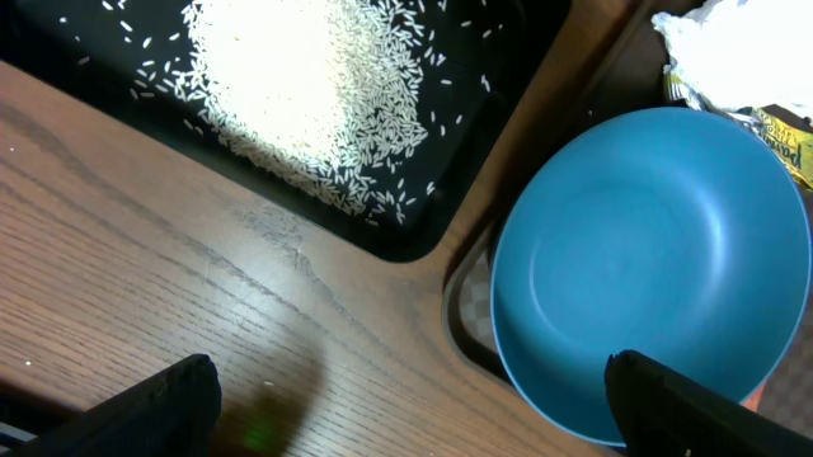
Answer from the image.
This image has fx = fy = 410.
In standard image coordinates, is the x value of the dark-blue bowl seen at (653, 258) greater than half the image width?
Yes

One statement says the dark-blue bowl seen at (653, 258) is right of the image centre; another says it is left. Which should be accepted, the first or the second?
The first

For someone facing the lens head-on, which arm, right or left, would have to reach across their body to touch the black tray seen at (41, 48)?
Left

